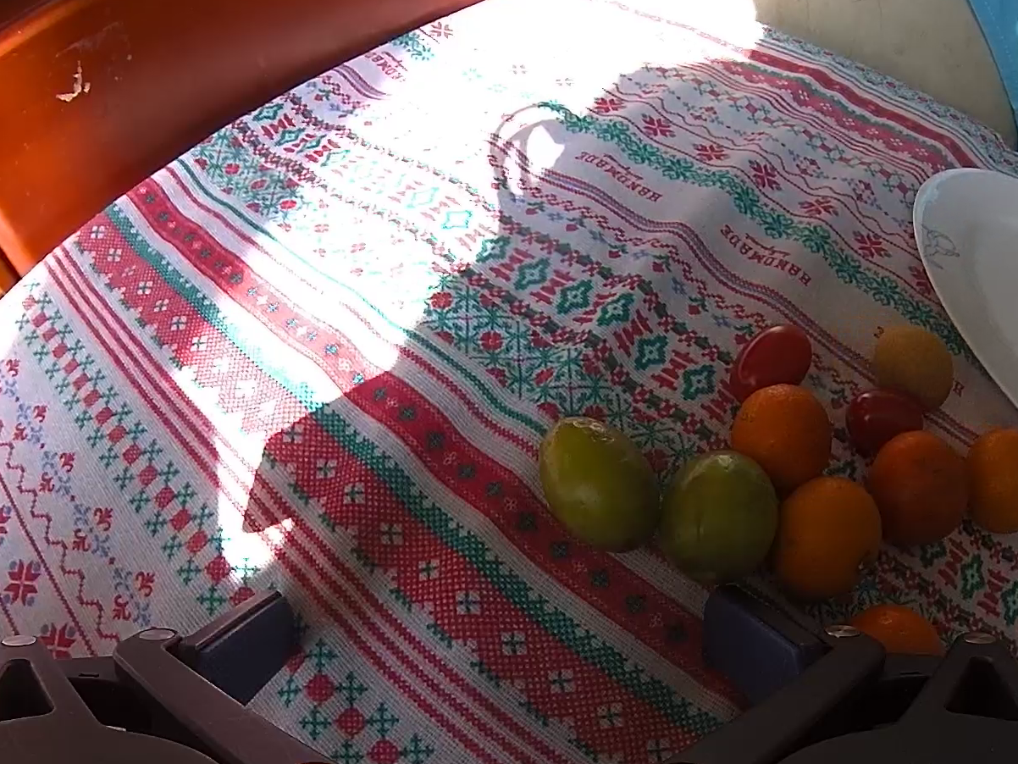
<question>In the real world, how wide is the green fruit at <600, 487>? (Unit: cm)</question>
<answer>Close to 2.5 cm.</answer>
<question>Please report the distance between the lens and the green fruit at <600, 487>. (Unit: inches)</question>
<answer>Estimated at 5.8 in.</answer>
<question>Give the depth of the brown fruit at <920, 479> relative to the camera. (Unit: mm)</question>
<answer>Close to 145 mm.</answer>
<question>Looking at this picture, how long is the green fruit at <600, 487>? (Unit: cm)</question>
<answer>It's 3.6 cm long.</answer>
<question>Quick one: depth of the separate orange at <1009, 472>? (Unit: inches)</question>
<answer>It's roughly 5.7 in from the lens.</answer>
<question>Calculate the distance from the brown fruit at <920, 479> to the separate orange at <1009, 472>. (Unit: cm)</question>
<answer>It comes to 3.8 cm.</answer>
